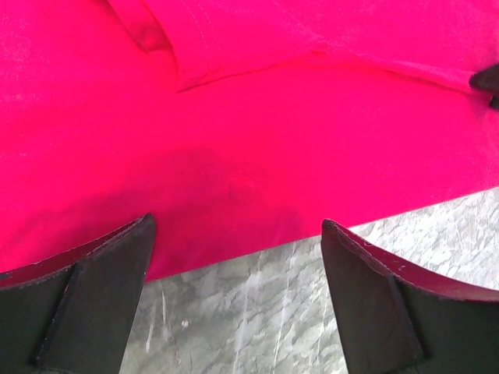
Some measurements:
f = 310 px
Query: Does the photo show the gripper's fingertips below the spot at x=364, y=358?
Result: no
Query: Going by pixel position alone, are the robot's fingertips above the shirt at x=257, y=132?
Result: no
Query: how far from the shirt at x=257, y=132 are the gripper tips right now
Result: 60 mm
